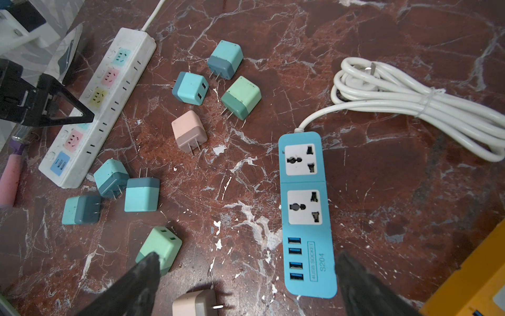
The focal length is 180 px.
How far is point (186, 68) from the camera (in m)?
0.331
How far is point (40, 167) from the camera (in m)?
0.322
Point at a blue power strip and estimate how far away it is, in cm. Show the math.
Location: (307, 242)
Opposite edges: (282, 218), (328, 214)
Span in pixels = √((328 - 282)² + (218 - 214)²) = 46 px
True span ≈ 4.9 cm
Distance = focal length · true span / span in pixels = 180 · 4.9 / 46 = 19.2 cm
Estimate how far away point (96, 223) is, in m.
0.296
